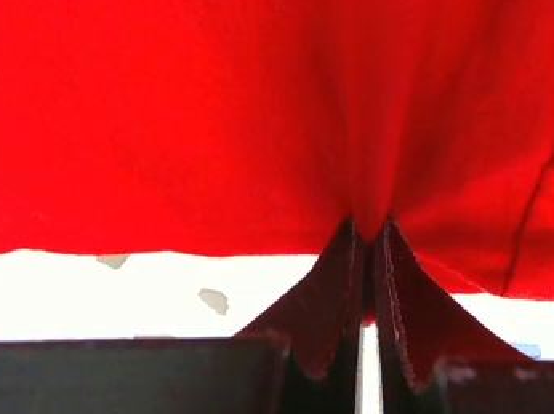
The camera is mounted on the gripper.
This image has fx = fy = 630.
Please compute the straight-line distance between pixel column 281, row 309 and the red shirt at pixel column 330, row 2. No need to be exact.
I'd say 0.06 m.
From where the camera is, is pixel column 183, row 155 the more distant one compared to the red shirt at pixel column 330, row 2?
yes
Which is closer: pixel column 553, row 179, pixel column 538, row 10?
The nearer one is pixel column 538, row 10.
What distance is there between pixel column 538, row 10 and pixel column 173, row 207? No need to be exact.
Around 0.09 m.
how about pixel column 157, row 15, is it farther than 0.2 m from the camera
no
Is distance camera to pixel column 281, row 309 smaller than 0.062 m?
no
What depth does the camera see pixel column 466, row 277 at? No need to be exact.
That's 0.15 m.
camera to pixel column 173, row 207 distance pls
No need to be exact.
Somewhere near 0.15 m.
